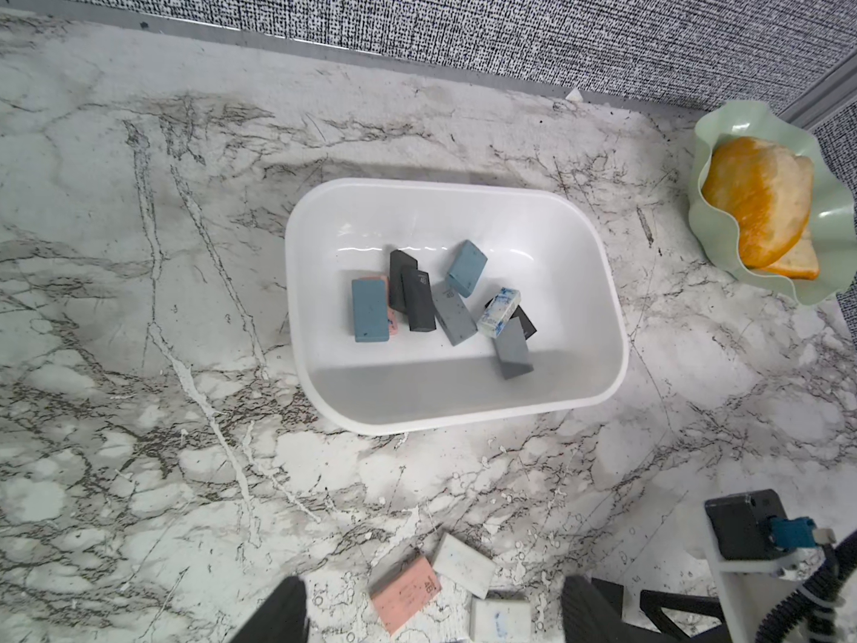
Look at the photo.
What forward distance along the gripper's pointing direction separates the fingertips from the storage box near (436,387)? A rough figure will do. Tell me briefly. Looks like 213 mm.
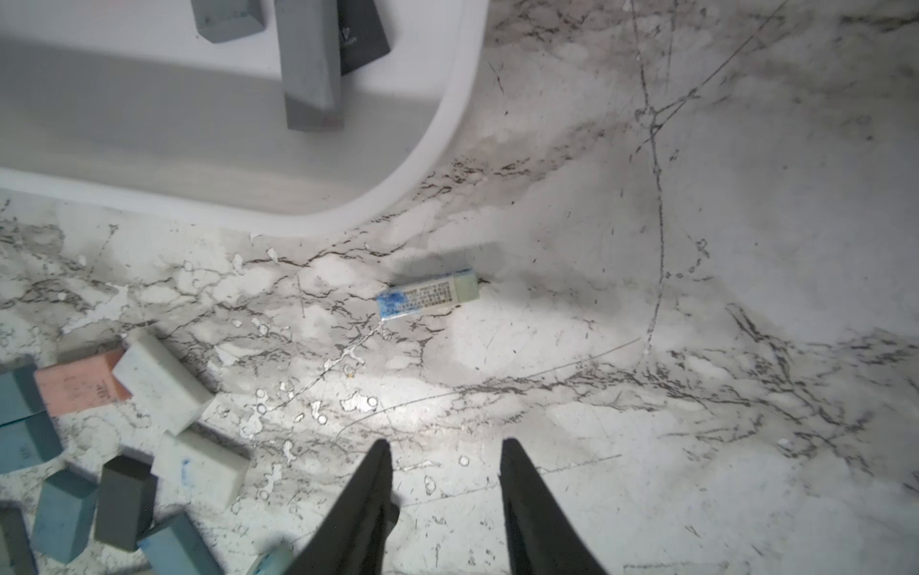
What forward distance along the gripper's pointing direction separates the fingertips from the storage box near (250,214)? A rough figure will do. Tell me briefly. Looks like 21 mm.
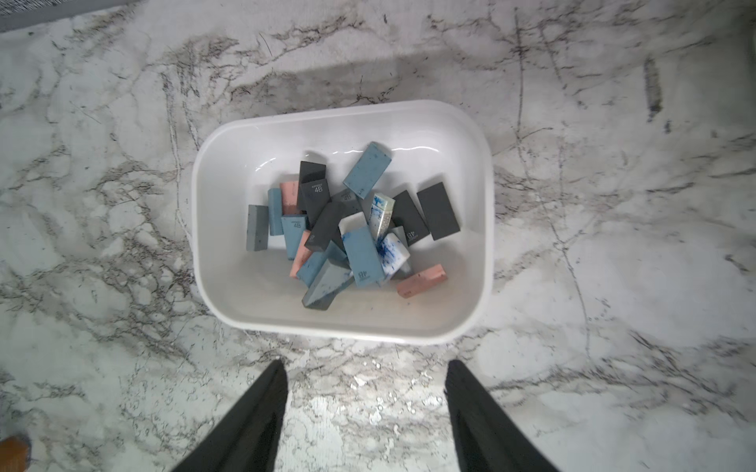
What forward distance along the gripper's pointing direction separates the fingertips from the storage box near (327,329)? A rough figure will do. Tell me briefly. Looks like 93 mm.
